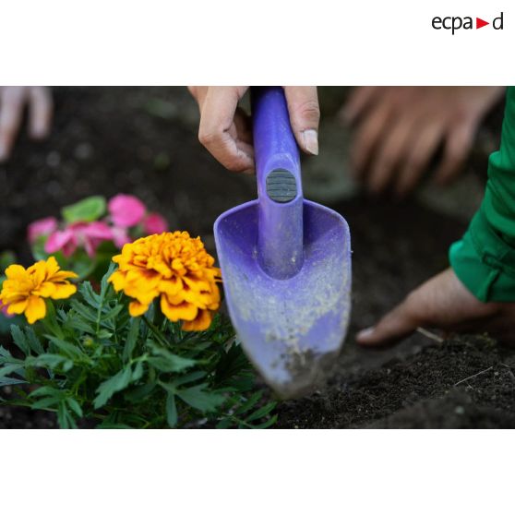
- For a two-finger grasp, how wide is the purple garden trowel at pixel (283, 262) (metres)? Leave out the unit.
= 0.075
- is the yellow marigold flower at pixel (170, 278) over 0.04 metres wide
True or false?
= True
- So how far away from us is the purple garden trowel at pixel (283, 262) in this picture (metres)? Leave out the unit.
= 0.629
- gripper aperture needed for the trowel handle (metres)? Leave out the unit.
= 0.025
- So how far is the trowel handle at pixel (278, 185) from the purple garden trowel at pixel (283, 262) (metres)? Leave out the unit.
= 0.047
